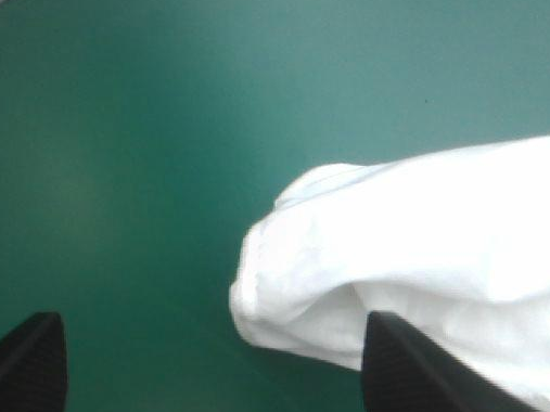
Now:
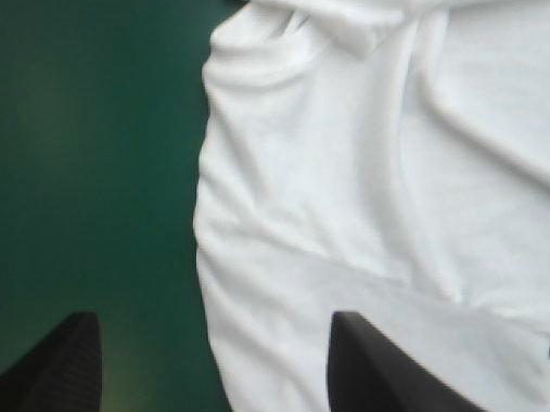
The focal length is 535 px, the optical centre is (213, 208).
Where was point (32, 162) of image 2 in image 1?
out of view
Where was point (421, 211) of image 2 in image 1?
out of view
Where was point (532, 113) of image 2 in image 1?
out of view
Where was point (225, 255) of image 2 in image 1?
out of view
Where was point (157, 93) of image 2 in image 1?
out of view
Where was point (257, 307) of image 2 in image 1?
out of view
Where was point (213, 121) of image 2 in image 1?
out of view
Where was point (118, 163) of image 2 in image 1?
out of view
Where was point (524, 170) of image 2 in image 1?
out of view
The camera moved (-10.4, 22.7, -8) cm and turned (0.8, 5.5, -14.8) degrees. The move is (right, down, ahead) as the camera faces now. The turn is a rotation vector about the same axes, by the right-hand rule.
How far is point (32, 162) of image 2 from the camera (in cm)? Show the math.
Match in image 1: out of view, so can't triangulate
Depth ≈ 34.9 cm
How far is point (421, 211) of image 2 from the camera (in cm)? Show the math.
Match in image 1: out of view, so can't triangulate
Depth ≈ 29.8 cm
